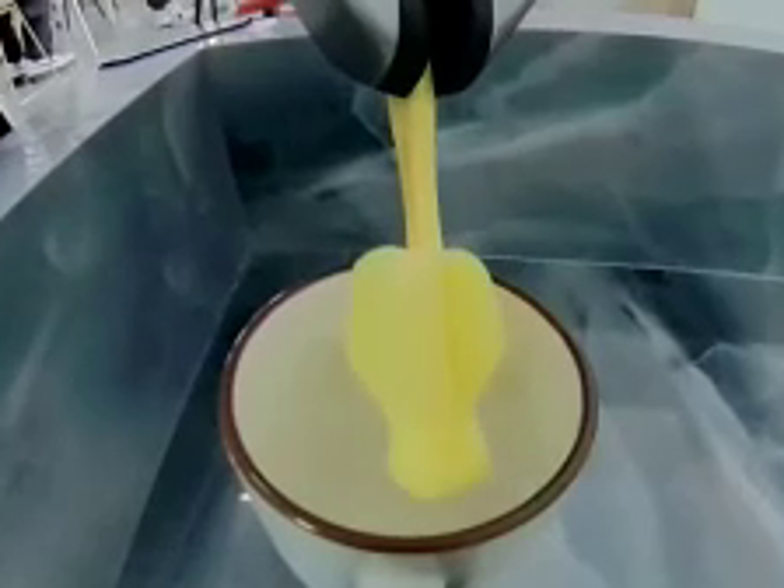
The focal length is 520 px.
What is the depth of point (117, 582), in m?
0.166
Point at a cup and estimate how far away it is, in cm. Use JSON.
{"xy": [295, 463], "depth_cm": 10.9}
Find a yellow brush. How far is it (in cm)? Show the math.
Location: (418, 369)
Edges: (355, 290), (495, 290)
Size in pixels = 495 - 355 = 140 px
Actual size: about 3.3 cm
Distance from the camera = focal length * actual size / size in pixels = 520 * 3.3 / 140 = 12.3 cm
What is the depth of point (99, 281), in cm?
15.9
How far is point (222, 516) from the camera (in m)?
0.189
